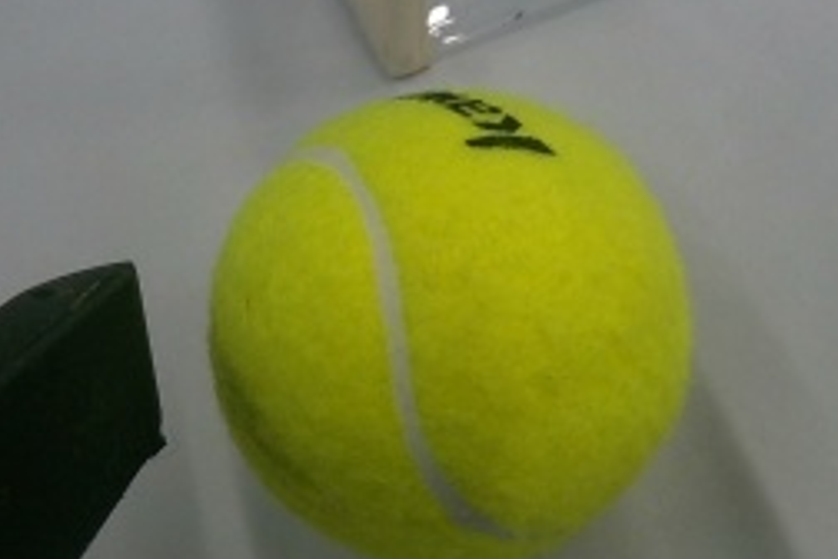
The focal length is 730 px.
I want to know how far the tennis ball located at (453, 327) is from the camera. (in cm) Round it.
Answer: 7cm
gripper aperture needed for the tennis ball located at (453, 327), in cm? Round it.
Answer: 6cm
